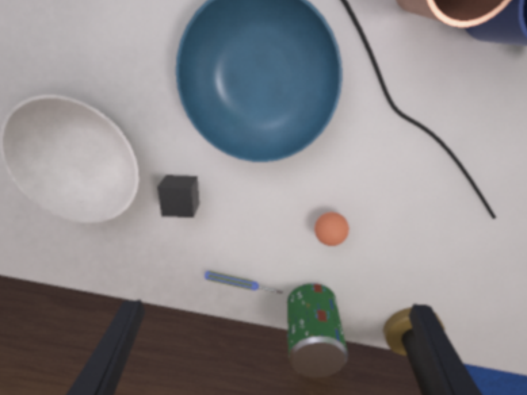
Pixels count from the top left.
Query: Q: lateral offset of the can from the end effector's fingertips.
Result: right: 4.6 centimeters
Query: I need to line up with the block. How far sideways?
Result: left: 11.3 centimeters
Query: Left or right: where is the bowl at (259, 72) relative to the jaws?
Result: left
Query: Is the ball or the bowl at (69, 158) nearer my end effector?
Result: the ball
